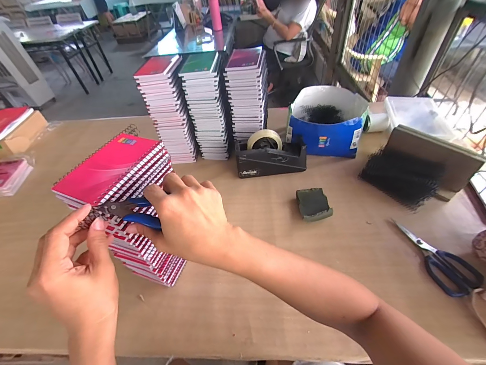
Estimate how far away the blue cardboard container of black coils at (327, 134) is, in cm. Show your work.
Edge pixels: (287, 119), (366, 118)
True size ≈ 25.6 cm
Size in pixels = √((366 - 287)² + (119 - 118)²) = 79 px
Focal length ≈ 230 px
Depth = focal length · true size / size in pixels = 230 · 25.6 / 79 = 74.5 cm
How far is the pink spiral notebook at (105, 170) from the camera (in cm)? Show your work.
Edge pixels: (72, 208), (161, 141)
True size ≈ 16.0 cm
Size in pixels = √((161 - 72)² + (208 - 141)²) = 111 px
Depth = focal length · true size / size in pixels = 230 · 16.0 / 111 = 33.2 cm
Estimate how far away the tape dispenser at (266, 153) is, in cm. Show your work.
Edge pixels: (235, 156), (305, 147)
True size ≈ 21.0 cm
Size in pixels = √((305 - 235)² + (156 - 147)²) = 71 px
Depth = focal length · true size / size in pixels = 230 · 21.0 / 71 = 68.0 cm
